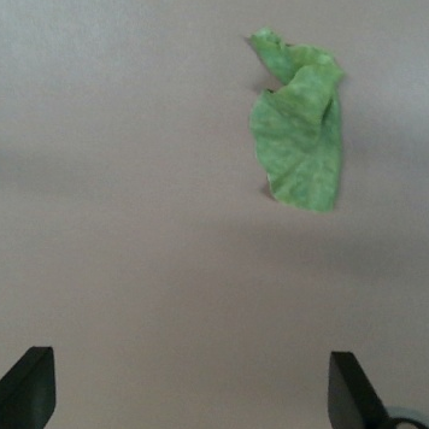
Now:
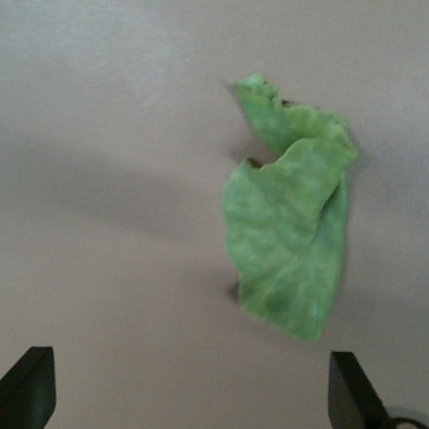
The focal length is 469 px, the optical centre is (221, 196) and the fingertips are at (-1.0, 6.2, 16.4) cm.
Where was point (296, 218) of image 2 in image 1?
[305, 125]
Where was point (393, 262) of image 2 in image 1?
[376, 150]
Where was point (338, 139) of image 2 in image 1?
[328, 64]
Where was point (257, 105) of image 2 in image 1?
[268, 49]
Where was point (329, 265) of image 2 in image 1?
[332, 157]
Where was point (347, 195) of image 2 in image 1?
[338, 106]
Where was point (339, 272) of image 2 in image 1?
[339, 161]
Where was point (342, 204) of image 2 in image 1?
[336, 112]
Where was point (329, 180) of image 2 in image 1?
[325, 93]
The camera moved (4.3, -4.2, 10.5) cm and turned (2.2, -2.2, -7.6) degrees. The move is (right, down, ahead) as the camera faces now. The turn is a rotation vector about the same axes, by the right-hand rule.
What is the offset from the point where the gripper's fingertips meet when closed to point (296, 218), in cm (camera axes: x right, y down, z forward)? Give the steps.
Same point in image 1: (305, 125)
Lens distortion: small
Corrected for the turn = (305, 125) rotated by (-2.2, 2.2, 7.6) degrees = (331, 156)
Disparity in y = 156 - 218 = -62 px
Pixels from centre = 156 - 196 = -40 px
Depth = (focal length * move down - pixels from centre * move ahead) / disparity = (469 * (-4.2) - (-40) * 10.5) / (-62) = (-1969.8 - (-420)) / (-62) = -1549.8 / (-62) = 25.0 cm
Right of the camera = (x - centre x) * depth / focal length = (296 - 221) * 25.0 / 469 = 4.0 cm
Down from the camera = (y - centre y) * depth / focal length = (218 - 196) * 25.0 / 469 = 1.2 cm
From the fingertips = (right, down, depth) - fingertips = (4.0, 1.2, 25.0) - (-1.0, 6.2, 16.4) = (5.0, -5.0, 8.6) cm
Is that point where the fingertips would close? no
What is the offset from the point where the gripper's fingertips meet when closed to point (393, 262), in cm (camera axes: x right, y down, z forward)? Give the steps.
Same point in image 1: (376, 150)
Lens distortion: small
Corrected for the turn = (376, 150) rotated by (-2.2, 2.2, 7.6) degrees = (399, 190)
Disparity in y = 190 - 262 = -72 px
Pixels from centre = 190 - 196 = -6 px
Depth = (focal length * move down - pixels from centre * move ahead) / disparity = (469 * (-4.2) - (-6) * 10.5) / (-72) = (-1969.8 - (-63)) / (-72) = -1906.8 / (-72) = 26.5 cm
Right of the camera = (x - centre x) * depth / focal length = (393 - 221) * 26.5 / 469 = 9.7 cm
Down from the camera = (y - centre y) * depth / focal length = (262 - 196) * 26.5 / 469 = 3.7 cm
From the fingertips = (right, down, depth) - fingertips = (9.7, 3.7, 26.5) - (-1.0, 6.2, 16.4) = (10.7, -2.5, 10.1) cm
Is that point where the fingertips would close? no
